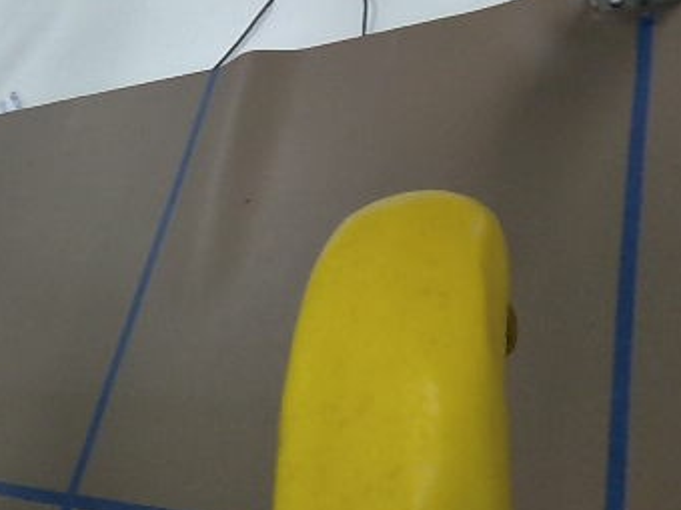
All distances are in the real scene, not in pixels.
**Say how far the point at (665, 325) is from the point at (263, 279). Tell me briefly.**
Roughly 33.5 centimetres.

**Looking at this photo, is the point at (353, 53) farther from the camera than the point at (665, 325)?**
yes

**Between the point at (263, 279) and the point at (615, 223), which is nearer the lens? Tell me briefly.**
Closer: the point at (615, 223)

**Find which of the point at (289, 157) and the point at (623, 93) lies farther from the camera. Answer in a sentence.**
The more distant is the point at (289, 157).

